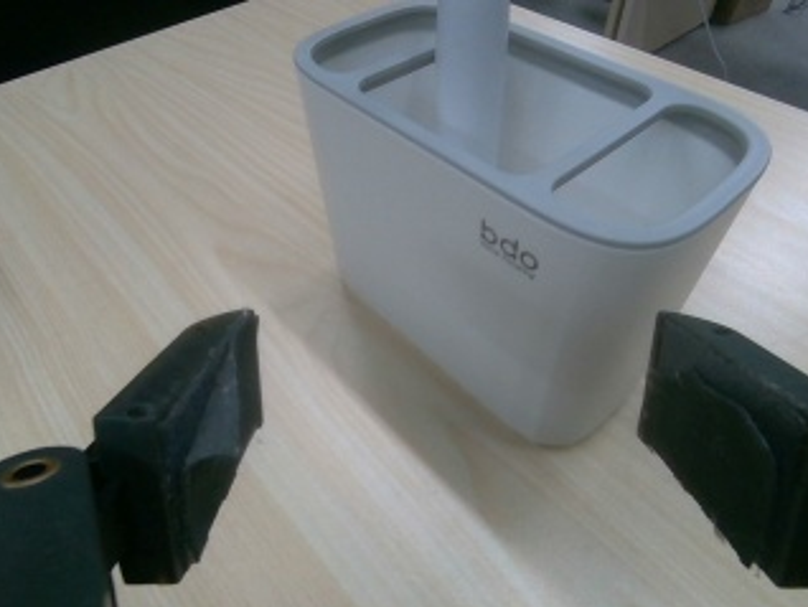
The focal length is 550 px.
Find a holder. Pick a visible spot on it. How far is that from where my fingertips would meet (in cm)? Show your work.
Where the fingertips would meet: pixel (444, 336), depth ≈ 11.2 cm
Holder: pixel (524, 217), depth ≈ 13.7 cm
Ahead = object depth - fingertip depth = 13.7 - 11.2 = 2.5 cm
Right of the fingertips ≈ 2.2 cm
Down from the fingertips ≈ -2.8 cm
Distance = sqrt(ahead^2 + right^2 + down^2) = sqrt(2.5^2 + 2.2^2 + (-2.8)^2) = 4.4 cm
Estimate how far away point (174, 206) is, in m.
0.313
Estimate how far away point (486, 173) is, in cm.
14.2
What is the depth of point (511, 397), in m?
0.201
